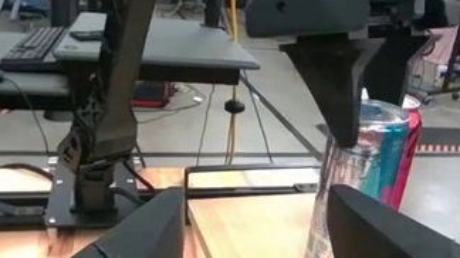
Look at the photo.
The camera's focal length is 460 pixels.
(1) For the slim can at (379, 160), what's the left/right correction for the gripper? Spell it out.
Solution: right by four inches
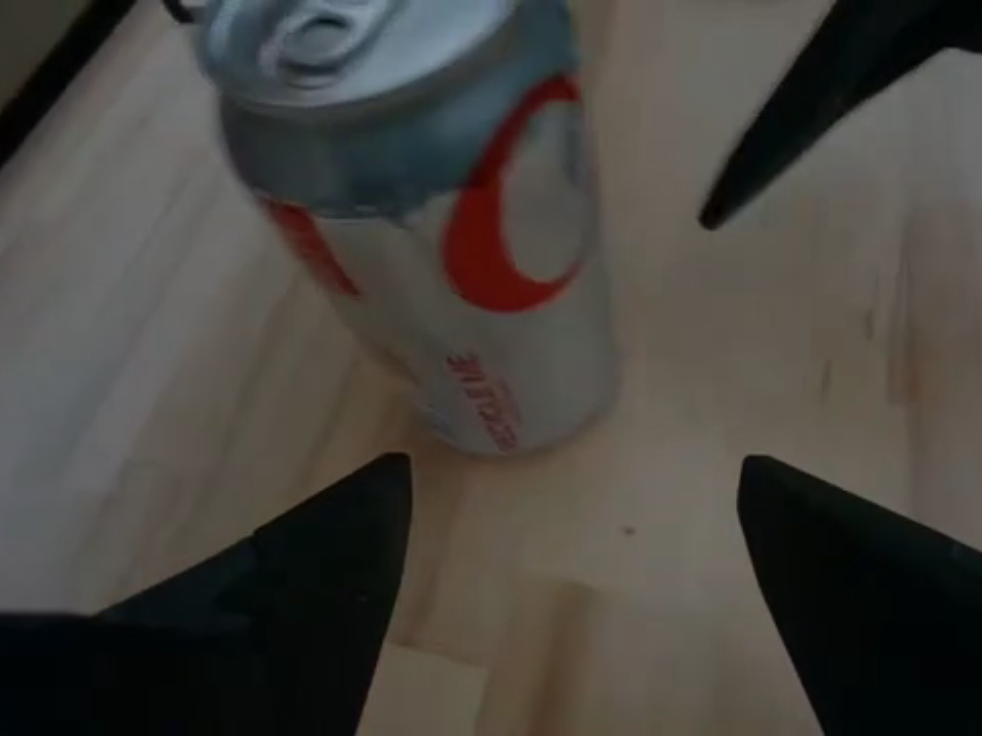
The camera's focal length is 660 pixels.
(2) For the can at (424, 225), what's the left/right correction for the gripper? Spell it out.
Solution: left by one inch
